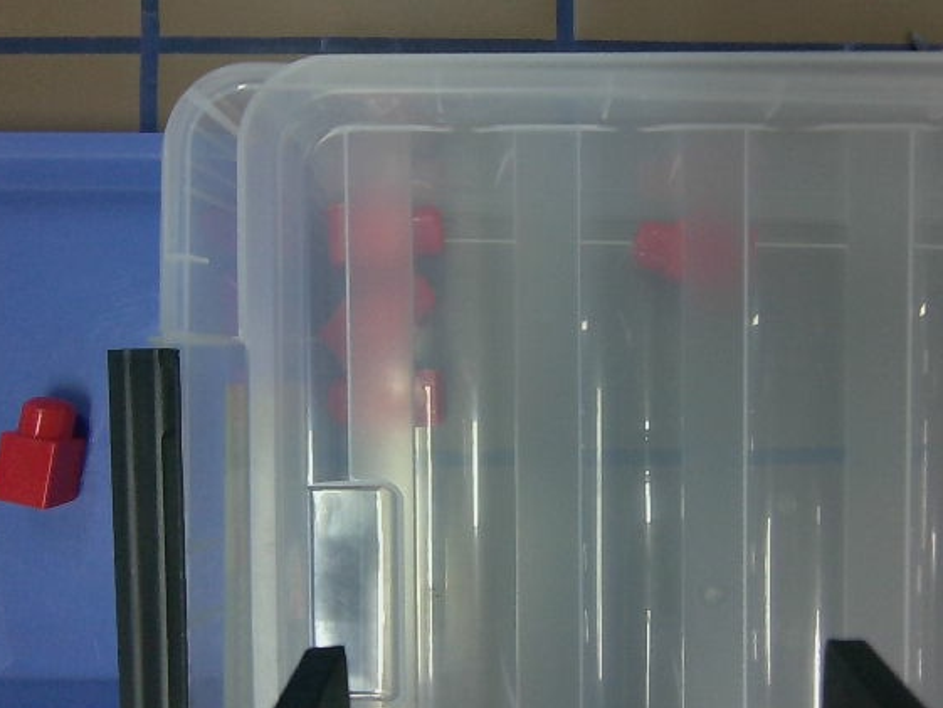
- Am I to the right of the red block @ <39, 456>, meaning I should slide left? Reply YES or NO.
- YES
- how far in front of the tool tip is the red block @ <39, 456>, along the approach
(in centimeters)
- I'd say 25.6 cm.
